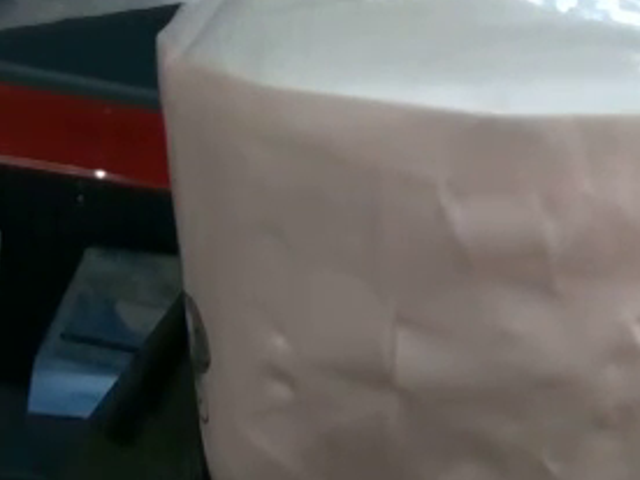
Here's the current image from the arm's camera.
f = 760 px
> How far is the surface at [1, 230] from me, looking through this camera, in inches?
About 30.0 inches
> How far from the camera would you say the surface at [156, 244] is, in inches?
About 30.5 inches
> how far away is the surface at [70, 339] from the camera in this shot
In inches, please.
About 26.7 inches
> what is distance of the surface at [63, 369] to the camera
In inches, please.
About 25.9 inches
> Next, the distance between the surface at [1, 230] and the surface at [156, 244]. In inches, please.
About 5.5 inches
